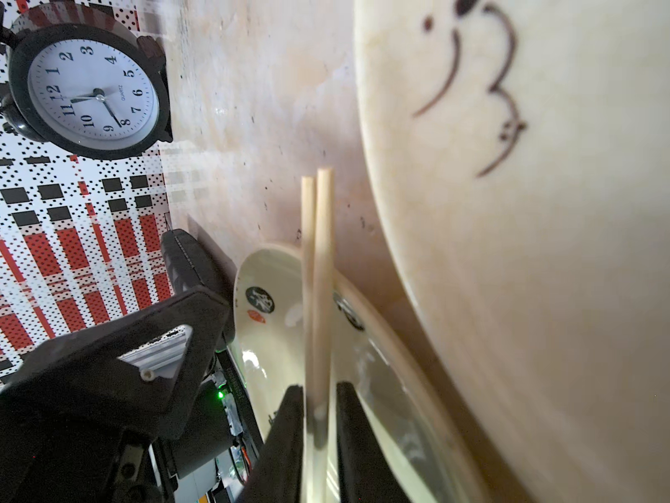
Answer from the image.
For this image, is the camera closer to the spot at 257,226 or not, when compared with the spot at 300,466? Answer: No.
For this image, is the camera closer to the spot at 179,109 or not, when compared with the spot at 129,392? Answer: No.
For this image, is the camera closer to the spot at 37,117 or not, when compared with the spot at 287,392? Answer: No.
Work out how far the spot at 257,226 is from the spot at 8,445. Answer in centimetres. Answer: 11.6 centimeters.
